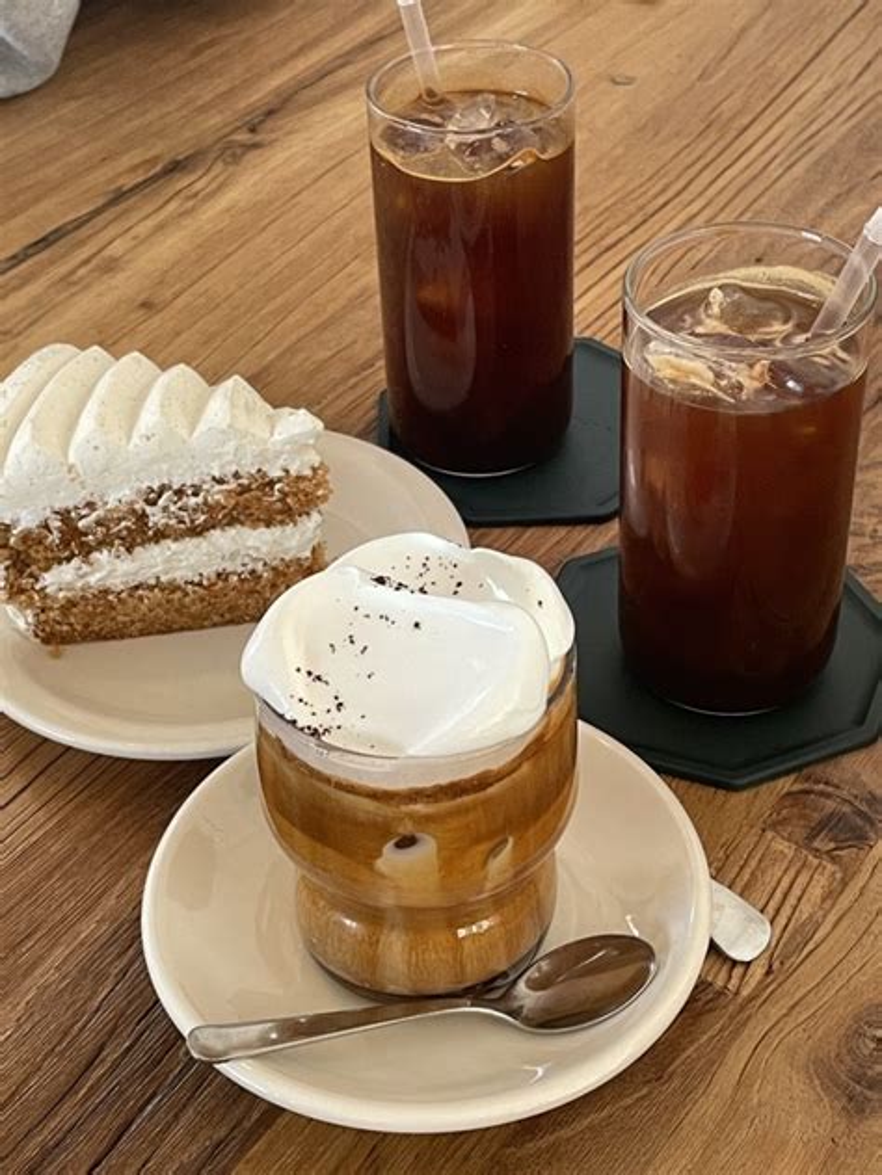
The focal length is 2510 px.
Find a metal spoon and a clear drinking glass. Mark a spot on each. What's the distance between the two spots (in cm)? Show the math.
Metal spoon: pixel (521, 1003), depth ≈ 66.0 cm
Clear drinking glass: pixel (735, 462), depth ≈ 72.0 cm
Difference in the image plane ≈ 15.9 cm
Depth difference = 72.0 - 66.0 = 6.0 cm
Total distance = √(difference in the image plane² + depth difference²) = √(15.9² + 6.0²) = 17.0 cm
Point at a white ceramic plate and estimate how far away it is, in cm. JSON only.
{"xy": [443, 1058], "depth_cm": 65.1}
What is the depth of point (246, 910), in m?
0.69
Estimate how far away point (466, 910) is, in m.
0.66
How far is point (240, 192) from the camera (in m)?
1.02
